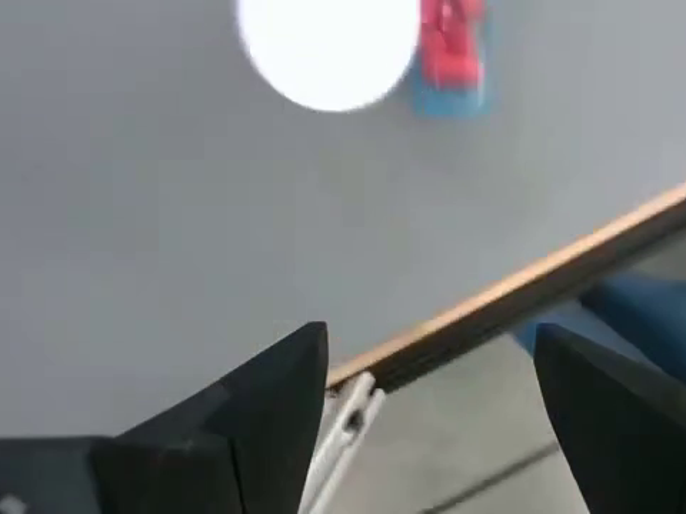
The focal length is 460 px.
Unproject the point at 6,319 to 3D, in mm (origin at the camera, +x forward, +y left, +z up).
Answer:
(148, 100, -19)

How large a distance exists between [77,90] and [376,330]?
122mm

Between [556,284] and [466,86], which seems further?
[556,284]

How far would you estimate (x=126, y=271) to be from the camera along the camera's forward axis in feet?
0.484

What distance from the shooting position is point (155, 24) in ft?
0.375

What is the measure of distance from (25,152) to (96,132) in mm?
18

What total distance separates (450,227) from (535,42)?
64 mm

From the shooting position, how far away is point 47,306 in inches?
5.86

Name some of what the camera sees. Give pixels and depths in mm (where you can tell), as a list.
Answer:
- round white cap (327, 52)
- red bottle (452, 52): 121 mm

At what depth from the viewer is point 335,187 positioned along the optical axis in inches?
5.74

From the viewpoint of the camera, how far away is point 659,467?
0.059m

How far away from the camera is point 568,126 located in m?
0.149

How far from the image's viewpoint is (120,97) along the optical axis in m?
0.121

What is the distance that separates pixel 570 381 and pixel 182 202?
0.112 meters

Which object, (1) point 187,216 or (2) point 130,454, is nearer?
(2) point 130,454

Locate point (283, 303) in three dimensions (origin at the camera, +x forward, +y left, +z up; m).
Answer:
(0.166, 0.020, -0.016)

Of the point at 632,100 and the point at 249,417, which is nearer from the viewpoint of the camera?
the point at 249,417

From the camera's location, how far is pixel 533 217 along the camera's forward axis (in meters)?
0.168
